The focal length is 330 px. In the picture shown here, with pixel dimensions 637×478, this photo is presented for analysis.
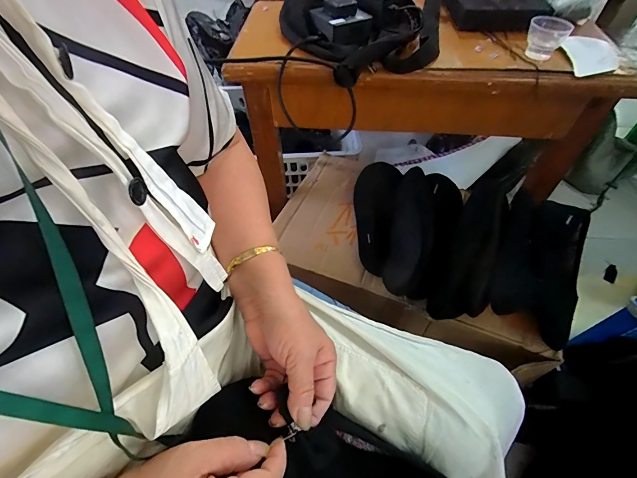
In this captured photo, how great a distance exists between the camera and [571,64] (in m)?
0.471

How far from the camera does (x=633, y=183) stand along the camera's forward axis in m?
1.125

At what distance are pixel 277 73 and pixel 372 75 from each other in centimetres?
13.9

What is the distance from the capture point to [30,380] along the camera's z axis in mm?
176

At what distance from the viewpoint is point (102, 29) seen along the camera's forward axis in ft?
0.577

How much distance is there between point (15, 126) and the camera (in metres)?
0.146

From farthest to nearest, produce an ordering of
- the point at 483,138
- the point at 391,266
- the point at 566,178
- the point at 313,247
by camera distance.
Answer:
the point at 566,178, the point at 483,138, the point at 313,247, the point at 391,266

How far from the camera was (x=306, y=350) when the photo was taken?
293mm

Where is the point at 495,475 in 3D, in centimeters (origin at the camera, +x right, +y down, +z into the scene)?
(17.3, 23.0, 31.8)

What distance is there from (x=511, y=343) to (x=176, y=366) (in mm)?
538

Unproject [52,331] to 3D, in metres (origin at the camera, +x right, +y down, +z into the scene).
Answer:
(-0.140, 0.049, 0.181)

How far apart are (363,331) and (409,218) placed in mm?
255

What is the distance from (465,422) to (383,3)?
590mm

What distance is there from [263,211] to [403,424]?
0.261 metres

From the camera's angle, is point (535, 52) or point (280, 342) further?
point (535, 52)

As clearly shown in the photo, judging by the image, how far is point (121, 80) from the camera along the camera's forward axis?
0.188 meters

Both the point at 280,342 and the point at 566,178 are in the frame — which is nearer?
the point at 280,342

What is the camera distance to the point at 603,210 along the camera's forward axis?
1052 mm

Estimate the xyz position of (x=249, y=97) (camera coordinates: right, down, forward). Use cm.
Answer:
(-11.2, -23.5, 55.6)

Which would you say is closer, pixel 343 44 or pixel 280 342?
pixel 280 342

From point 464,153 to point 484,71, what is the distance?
580 mm

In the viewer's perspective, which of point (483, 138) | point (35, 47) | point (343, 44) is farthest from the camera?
point (483, 138)

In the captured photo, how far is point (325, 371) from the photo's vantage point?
1.020 ft
